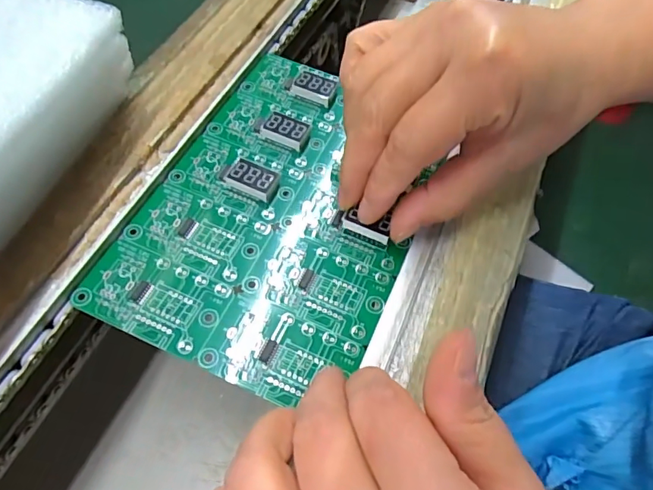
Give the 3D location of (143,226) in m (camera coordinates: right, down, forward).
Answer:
(-0.087, -0.009, 0.226)

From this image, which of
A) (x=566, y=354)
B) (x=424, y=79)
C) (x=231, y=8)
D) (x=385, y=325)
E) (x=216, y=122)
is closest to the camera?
(x=424, y=79)

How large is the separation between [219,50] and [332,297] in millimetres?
165

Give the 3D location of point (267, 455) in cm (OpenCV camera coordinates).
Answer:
(-1.6, 5.9, 13.3)

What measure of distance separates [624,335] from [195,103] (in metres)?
0.352

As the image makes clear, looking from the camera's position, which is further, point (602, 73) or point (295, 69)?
point (295, 69)

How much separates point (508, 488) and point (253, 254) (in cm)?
13.9

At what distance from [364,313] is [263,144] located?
10.8 cm

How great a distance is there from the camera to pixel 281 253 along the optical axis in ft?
0.729

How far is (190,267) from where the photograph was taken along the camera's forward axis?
216 millimetres

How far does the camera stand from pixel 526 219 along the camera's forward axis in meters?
0.230

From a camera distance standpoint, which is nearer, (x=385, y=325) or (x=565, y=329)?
(x=385, y=325)

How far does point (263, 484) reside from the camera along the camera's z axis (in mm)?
127

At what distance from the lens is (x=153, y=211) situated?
0.230 metres

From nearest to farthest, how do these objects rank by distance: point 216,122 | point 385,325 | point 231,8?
point 385,325 → point 216,122 → point 231,8

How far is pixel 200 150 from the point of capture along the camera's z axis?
0.824 feet

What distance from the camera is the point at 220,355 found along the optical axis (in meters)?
0.197

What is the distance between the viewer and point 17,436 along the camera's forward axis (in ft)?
0.685

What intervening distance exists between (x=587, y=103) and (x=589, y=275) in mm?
1052

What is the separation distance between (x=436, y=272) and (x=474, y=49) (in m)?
0.092

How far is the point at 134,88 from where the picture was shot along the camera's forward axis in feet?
0.837

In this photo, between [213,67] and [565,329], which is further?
[565,329]

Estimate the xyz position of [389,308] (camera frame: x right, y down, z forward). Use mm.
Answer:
(27, 28, 208)
